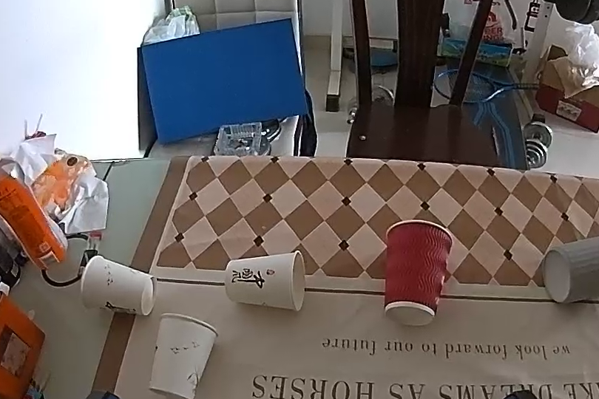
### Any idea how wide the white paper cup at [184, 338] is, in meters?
0.060 meters

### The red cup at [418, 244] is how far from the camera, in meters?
0.539 meters

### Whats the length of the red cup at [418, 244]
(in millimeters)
128 millimeters

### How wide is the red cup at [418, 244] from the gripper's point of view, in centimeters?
7.9 centimeters

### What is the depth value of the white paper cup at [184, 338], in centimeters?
49.3 centimeters

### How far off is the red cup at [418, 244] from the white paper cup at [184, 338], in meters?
0.296 meters

